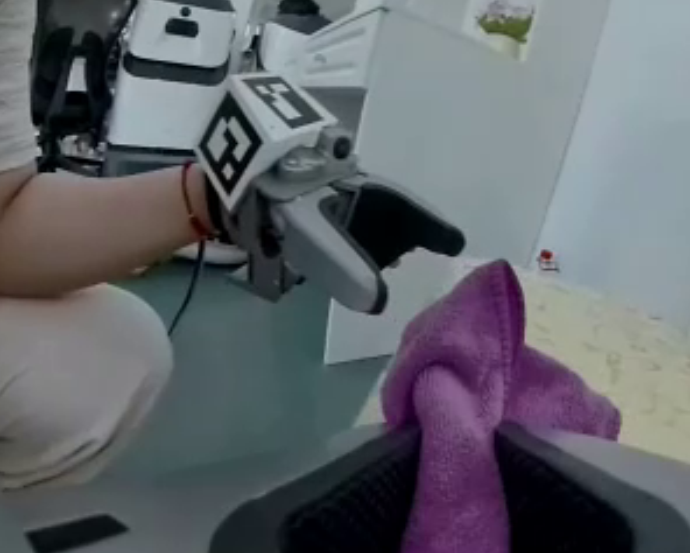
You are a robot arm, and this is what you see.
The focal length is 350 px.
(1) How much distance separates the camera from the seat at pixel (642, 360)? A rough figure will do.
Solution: 18 cm
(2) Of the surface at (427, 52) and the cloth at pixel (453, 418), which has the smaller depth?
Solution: The cloth at pixel (453, 418)
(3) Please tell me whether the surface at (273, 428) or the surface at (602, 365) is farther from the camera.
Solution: The surface at (273, 428)
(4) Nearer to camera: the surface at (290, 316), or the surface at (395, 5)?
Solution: The surface at (395, 5)
